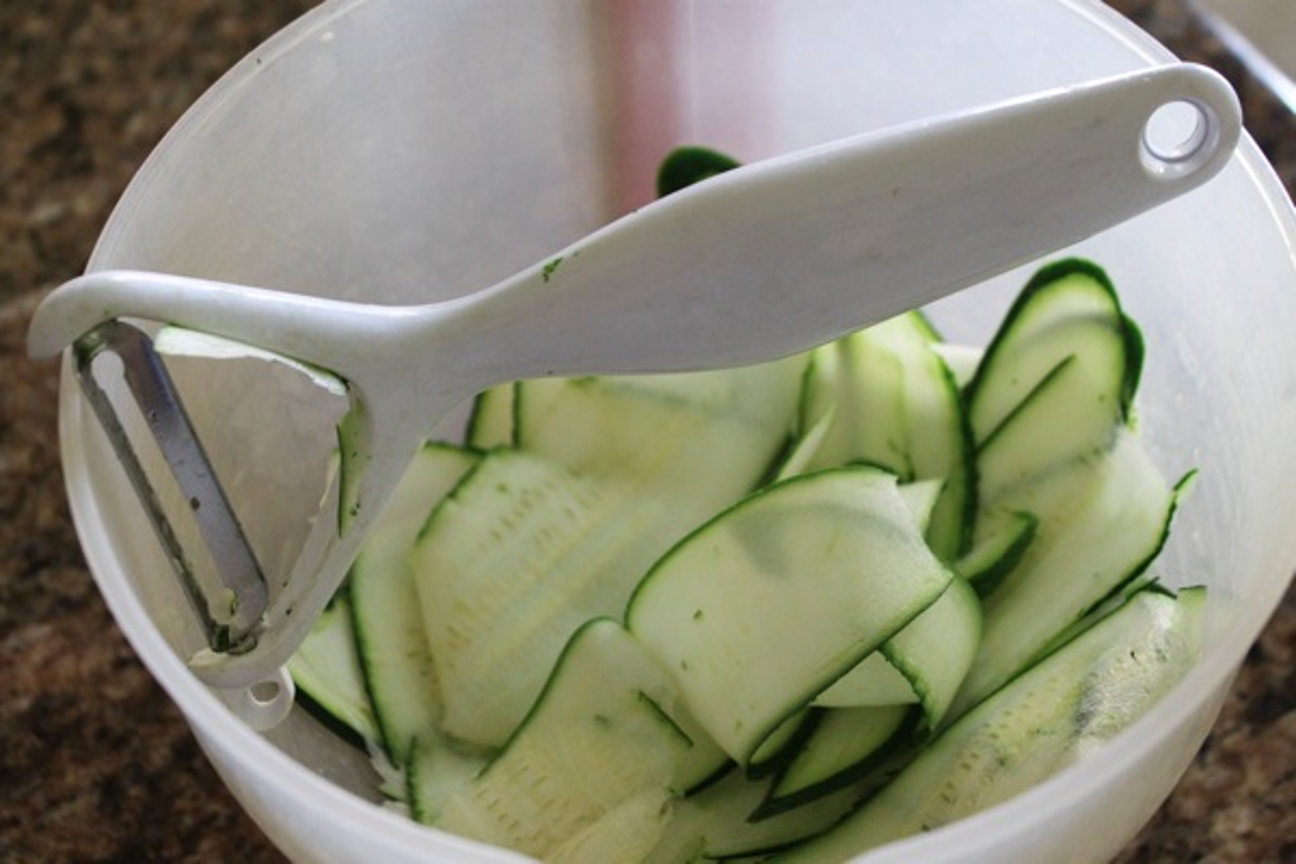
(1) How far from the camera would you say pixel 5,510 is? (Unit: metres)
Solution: 0.481 m
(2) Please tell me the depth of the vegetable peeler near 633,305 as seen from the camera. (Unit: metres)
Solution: 0.354 m
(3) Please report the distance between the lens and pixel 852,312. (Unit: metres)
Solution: 0.354 m
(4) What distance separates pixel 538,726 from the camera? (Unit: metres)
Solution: 0.403 m
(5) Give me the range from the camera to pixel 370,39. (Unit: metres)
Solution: 0.443 m
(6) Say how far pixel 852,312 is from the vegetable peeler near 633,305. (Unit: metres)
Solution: 0.029 m
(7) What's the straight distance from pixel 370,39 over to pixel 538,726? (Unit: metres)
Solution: 0.121 m
